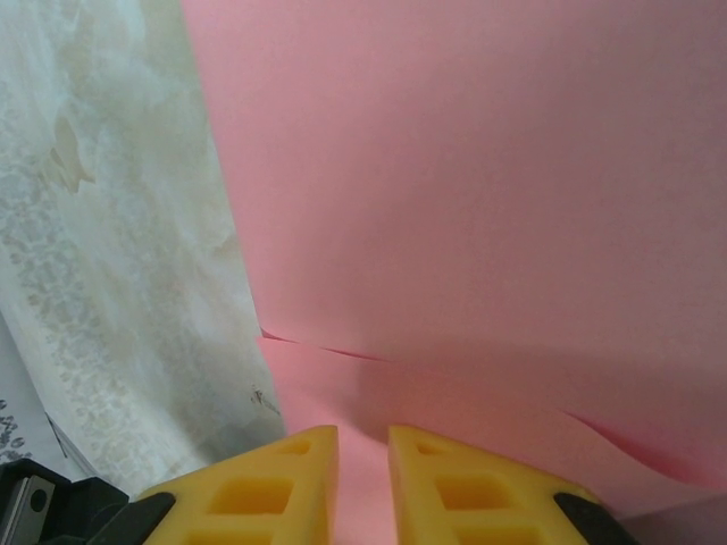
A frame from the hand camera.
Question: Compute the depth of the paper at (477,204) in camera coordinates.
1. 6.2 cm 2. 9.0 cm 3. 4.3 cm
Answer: 1

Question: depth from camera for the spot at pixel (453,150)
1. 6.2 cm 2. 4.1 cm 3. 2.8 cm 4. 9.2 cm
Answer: 1

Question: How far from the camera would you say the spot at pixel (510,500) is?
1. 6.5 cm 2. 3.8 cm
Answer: 1

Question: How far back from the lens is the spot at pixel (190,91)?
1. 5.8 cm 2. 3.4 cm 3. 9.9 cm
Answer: 3

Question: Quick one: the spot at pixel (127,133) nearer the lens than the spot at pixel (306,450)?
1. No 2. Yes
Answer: 1

